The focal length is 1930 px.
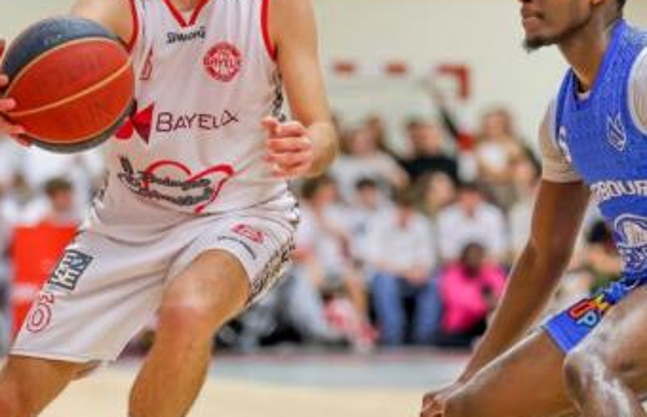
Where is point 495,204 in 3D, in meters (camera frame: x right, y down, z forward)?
(1.48, -0.03, 16.53)

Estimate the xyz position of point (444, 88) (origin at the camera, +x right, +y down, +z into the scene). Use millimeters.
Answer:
(1249, -1239, 19932)

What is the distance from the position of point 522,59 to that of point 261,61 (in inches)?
601

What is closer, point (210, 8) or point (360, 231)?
point (210, 8)

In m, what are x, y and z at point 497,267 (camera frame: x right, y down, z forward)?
(1.44, 0.49, 15.97)

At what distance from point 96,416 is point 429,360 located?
200 inches

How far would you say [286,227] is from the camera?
502 centimetres

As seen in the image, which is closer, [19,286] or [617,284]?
[617,284]

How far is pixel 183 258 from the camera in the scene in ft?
15.9

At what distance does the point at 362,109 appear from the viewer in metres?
19.6

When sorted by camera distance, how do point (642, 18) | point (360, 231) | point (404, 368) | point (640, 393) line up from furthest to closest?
point (642, 18) → point (360, 231) → point (404, 368) → point (640, 393)

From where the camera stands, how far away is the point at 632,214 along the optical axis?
4.69m

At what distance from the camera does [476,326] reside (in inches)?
625

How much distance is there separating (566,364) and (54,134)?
134cm

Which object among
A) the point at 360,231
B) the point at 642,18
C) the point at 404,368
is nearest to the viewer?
the point at 404,368

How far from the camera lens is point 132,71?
469cm

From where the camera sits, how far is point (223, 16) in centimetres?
500

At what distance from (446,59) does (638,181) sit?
15.5 m

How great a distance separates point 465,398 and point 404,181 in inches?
476

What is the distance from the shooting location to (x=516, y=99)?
2004cm

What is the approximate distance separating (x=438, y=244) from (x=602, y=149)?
11.6 meters

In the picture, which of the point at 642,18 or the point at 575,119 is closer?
the point at 575,119

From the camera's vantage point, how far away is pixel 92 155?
16691mm
